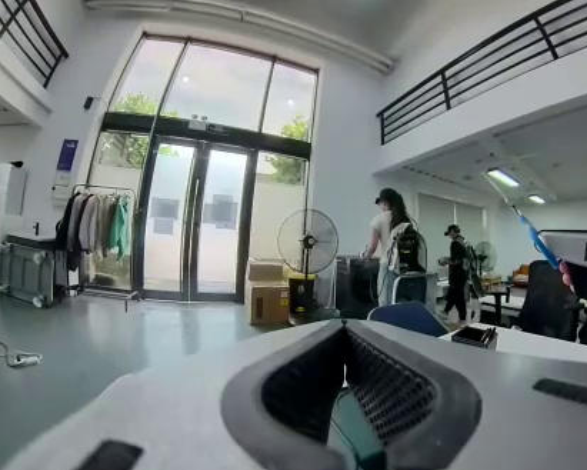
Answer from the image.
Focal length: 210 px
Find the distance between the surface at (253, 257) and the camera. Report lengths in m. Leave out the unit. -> 3.56
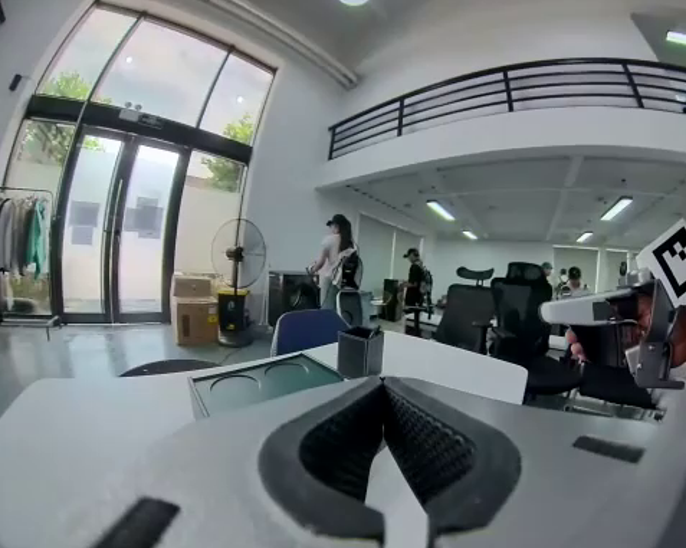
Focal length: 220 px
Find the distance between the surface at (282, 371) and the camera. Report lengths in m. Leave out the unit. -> 0.41
